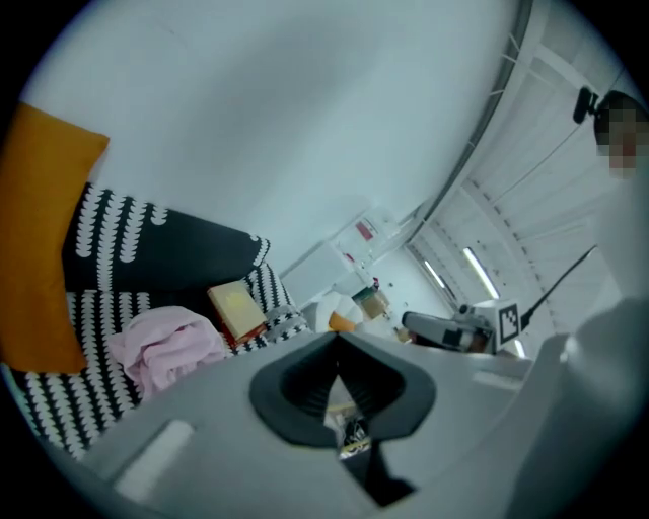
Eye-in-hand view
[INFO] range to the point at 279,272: 119.1 cm.
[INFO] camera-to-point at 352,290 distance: 212.0 cm.
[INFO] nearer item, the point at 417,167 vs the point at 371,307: The point at 417,167.
